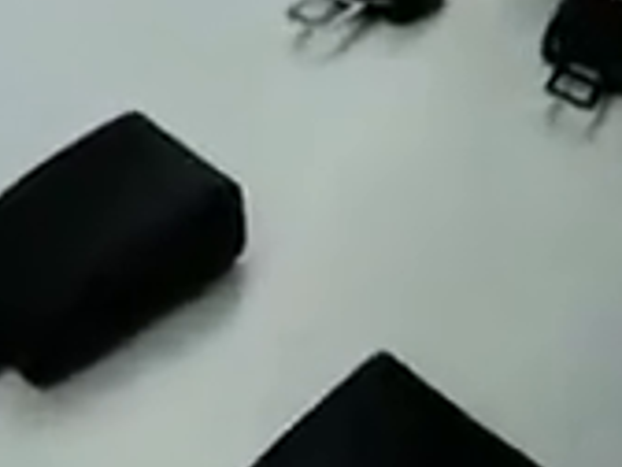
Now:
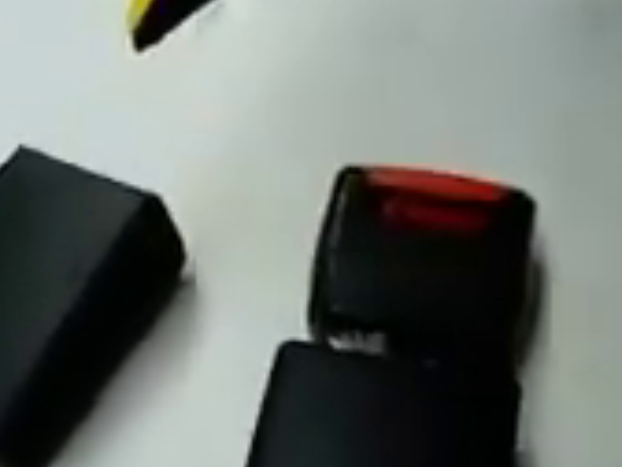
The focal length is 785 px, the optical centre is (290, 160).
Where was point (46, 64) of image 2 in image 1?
[176, 53]
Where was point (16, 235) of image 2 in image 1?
[104, 180]
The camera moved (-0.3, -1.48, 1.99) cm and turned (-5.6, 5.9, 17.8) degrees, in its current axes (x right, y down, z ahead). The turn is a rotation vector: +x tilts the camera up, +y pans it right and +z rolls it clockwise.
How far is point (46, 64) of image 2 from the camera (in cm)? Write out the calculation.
Same point in image 1: (176, 53)
Lens distortion: too large to triangulate
Depth ≈ 27.2 cm
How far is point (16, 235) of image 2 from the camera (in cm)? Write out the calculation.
Same point in image 1: (104, 180)
Lens distortion: too large to triangulate
Depth ≈ 18.0 cm
